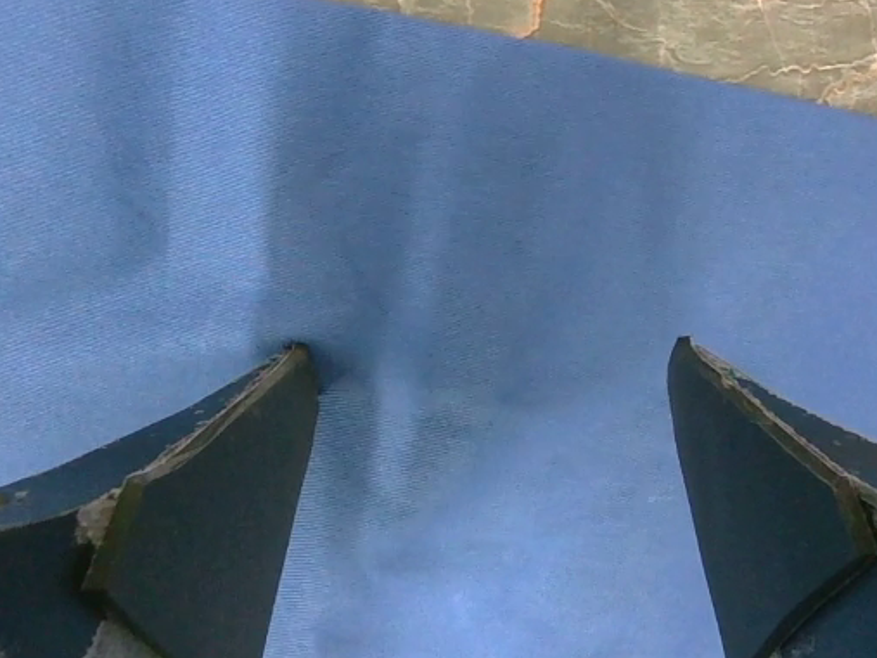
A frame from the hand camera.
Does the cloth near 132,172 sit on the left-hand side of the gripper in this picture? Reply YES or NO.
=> YES
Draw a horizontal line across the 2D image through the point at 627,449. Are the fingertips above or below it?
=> above
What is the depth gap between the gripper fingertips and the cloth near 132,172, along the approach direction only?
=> 2.1 cm
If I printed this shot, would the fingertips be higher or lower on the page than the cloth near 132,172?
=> lower
